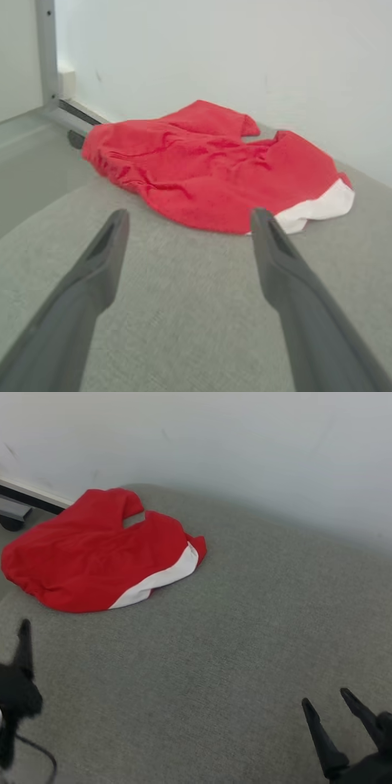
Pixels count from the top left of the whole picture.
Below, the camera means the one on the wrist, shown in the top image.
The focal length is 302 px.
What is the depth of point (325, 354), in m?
0.061
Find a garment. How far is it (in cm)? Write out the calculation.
Pixel: (211, 170)
Edge pixels: (94, 128), (344, 215)
Span in pixels = √((344 - 94)² + (215 - 128)²) = 265 px
True span ≈ 31.1 cm
Depth = focal length × true span / span in pixels = 302 × 31.1 / 265 = 35.4 cm
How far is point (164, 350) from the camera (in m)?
0.216
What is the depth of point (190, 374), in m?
0.209
